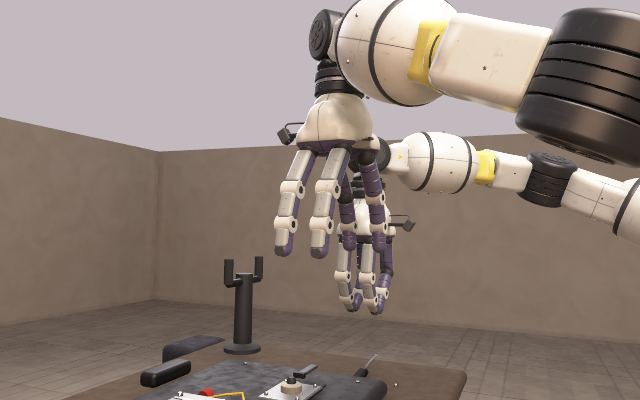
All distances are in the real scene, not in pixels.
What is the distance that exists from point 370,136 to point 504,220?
20.695ft

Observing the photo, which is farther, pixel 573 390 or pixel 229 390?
pixel 573 390

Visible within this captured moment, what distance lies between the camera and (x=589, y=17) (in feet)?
1.36

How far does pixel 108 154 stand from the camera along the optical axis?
784.8cm

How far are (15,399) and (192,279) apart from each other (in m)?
4.79

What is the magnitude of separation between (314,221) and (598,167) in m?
6.57

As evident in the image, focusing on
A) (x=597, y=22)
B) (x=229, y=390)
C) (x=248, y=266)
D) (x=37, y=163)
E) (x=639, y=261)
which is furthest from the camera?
(x=248, y=266)

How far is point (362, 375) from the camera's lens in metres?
1.74

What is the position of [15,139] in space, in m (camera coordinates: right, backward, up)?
(-3.898, -6.427, 0.774)

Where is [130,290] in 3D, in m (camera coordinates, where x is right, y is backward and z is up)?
(-3.123, -8.275, -1.492)

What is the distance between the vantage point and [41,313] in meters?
6.76

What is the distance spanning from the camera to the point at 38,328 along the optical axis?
617.7cm

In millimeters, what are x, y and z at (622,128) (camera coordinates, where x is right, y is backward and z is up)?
(245, -406, 58)

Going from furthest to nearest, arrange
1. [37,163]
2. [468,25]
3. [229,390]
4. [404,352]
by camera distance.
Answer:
[37,163] > [404,352] > [229,390] > [468,25]

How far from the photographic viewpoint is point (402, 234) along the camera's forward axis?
715.7cm

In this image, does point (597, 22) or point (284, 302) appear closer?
point (597, 22)

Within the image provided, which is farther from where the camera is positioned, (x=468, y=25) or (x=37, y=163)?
(x=37, y=163)

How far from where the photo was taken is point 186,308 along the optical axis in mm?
7874

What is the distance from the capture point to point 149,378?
1437 millimetres

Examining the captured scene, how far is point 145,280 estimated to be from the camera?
28.211ft

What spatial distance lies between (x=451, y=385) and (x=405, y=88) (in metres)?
1.39

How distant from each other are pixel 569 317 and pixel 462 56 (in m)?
6.68

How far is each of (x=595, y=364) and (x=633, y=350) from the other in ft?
3.29
